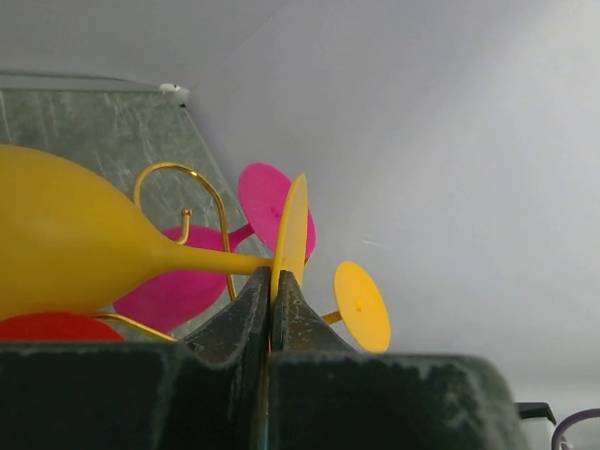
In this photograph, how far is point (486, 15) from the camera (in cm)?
58.4

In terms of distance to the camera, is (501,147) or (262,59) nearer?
(501,147)

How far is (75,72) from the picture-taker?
600 millimetres

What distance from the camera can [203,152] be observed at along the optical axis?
0.78 meters

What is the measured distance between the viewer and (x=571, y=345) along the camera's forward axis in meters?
0.68

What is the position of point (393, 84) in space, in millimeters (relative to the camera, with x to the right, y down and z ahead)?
(159, -239, 662)

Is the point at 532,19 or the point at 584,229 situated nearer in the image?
the point at 532,19

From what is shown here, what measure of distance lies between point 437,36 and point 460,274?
1.336 feet

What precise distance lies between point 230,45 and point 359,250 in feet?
1.54

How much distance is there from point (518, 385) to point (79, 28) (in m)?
0.93

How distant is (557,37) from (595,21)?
0.04 metres

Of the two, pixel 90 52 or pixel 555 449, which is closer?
pixel 555 449

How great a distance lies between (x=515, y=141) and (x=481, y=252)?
194mm

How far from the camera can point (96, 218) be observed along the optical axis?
0.14 m

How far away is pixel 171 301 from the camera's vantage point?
0.973 feet

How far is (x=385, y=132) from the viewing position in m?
0.69

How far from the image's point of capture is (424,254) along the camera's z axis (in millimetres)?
722

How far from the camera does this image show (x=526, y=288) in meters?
0.67

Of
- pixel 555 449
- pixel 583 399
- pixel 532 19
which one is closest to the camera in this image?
pixel 555 449

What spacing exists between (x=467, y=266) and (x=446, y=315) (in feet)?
0.36

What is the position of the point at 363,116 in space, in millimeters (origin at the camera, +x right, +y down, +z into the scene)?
(114, -194, 697)

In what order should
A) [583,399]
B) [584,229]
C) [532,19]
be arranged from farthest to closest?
1. [583,399]
2. [584,229]
3. [532,19]

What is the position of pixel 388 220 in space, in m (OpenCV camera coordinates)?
(0.166, -0.009, 0.730)
